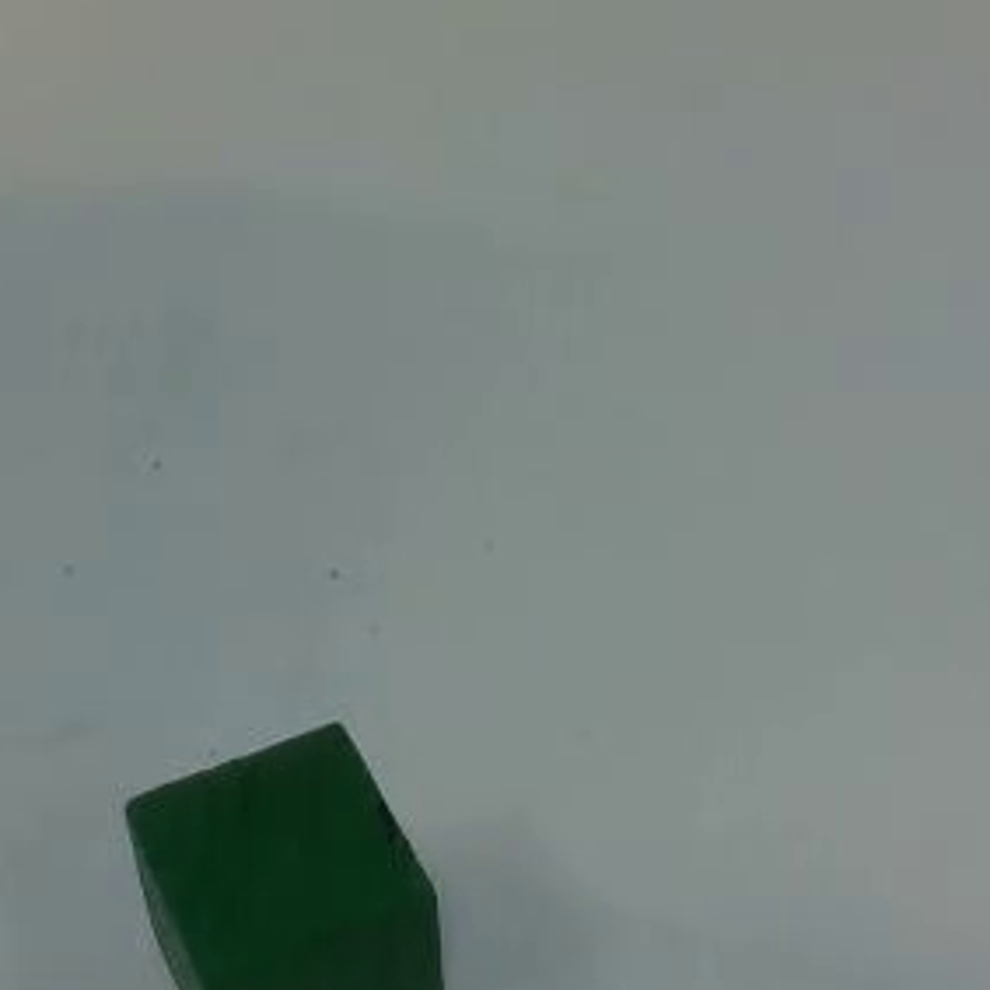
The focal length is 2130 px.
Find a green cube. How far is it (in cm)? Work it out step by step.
Position in the image: (292, 897)
Endpoints: (170, 960), (415, 858)
Span in pixels = sqrt((415 - 170)^2 + (960 - 858)^2) = 265 px
Physical span ≈ 5.1 cm
Depth = focal length * physical span / span in pixels = 2130 * 5.1 / 265 = 41.0 cm
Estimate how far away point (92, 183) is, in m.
0.637
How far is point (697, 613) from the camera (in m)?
0.513
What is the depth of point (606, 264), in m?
0.599
